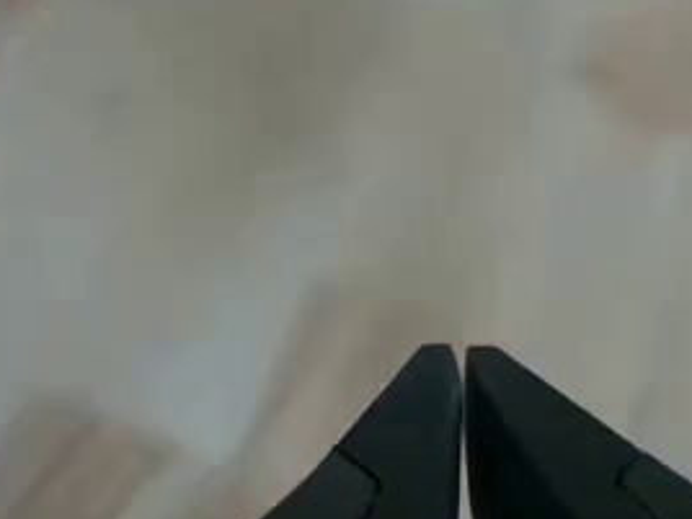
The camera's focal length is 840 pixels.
Estimate, in the real 3D scene, the distance from the point at 225,47 to the point at 68,83. (in cm) 4.0
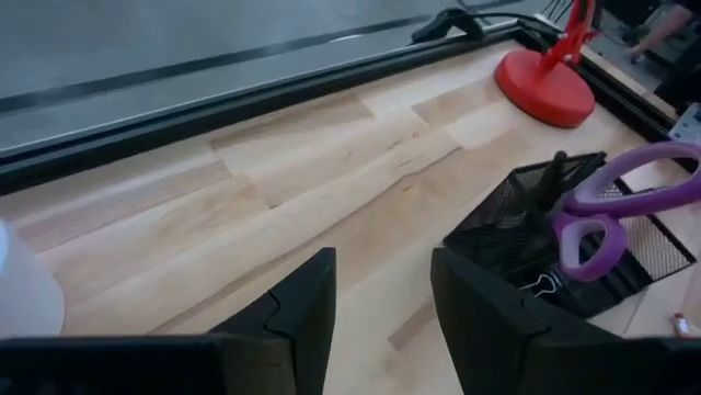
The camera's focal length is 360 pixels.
Estimate, in the real 3D scene, the distance from the point at 174,249 to the point at 529,36. (in cm) 63.1
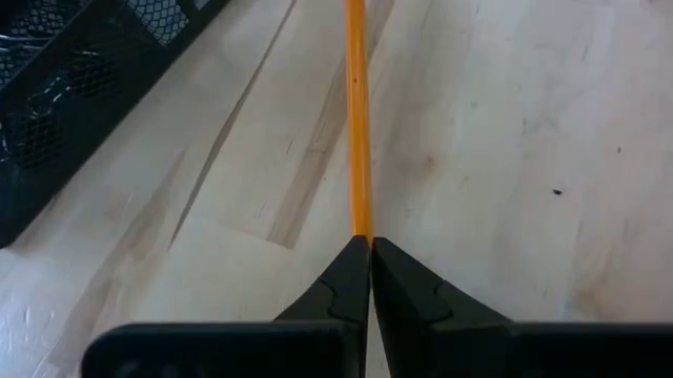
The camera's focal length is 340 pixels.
Estimate, in the real 3D scene, the distance from the point at 611,212 to the point at 466,163. (in cm) 4.4
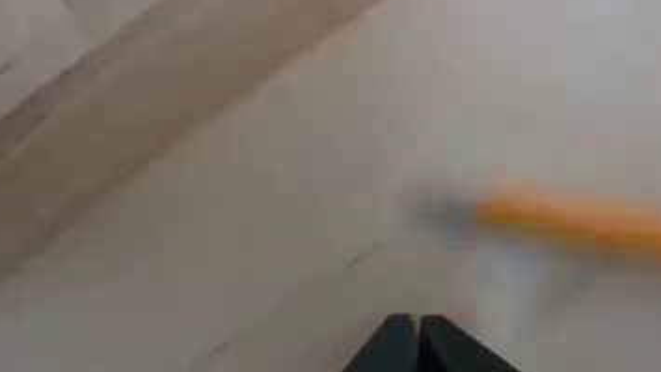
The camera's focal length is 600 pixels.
Estimate, in the real 3D scene, the distance from the point at 522,132 to the point at 566,203. (in cm) 1.6
